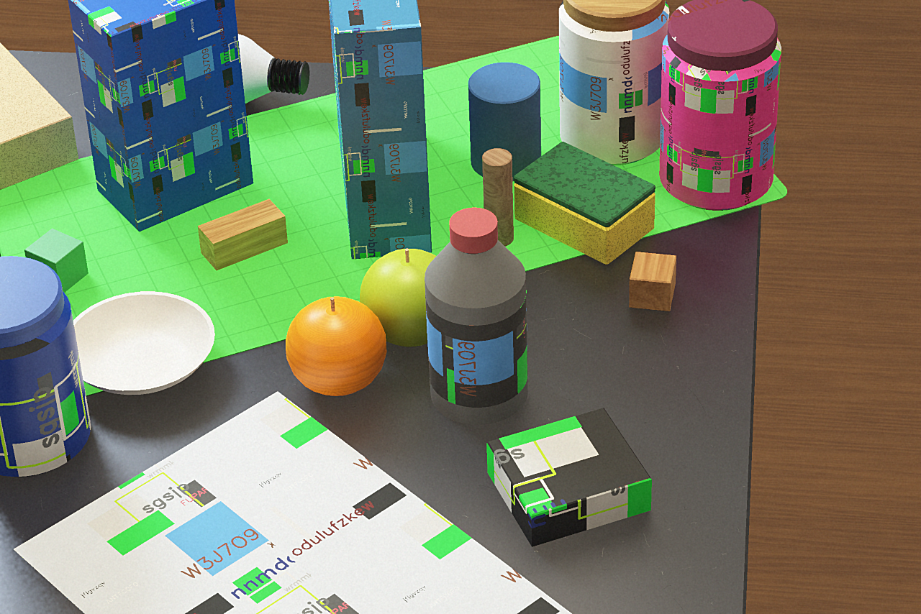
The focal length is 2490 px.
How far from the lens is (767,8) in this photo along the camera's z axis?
10.703 feet

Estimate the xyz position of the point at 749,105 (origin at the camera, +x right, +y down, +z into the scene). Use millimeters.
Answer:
(199, -139, 1717)

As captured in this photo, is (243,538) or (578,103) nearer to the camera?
(243,538)

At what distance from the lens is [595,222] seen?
1.716 metres

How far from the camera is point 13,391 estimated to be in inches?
60.39

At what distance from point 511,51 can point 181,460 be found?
0.507 meters

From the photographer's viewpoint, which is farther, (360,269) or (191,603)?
(360,269)

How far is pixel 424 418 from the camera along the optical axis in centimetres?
162.0

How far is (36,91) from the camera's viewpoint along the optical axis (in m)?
1.850

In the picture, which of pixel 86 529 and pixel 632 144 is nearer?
pixel 86 529

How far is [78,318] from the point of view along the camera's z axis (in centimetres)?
167.3

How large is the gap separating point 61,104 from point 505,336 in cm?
50.4

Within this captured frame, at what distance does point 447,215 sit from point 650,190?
0.150m

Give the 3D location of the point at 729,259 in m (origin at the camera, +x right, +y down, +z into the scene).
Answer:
(0.187, -0.033, 1.736)

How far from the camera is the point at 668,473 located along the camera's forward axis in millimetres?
1573

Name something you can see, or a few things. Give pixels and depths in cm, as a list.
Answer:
- bottle (476,323): 155.9 cm
- cylinder (505,113): 177.3 cm

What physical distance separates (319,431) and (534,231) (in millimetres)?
250

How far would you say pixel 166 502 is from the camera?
5.139ft
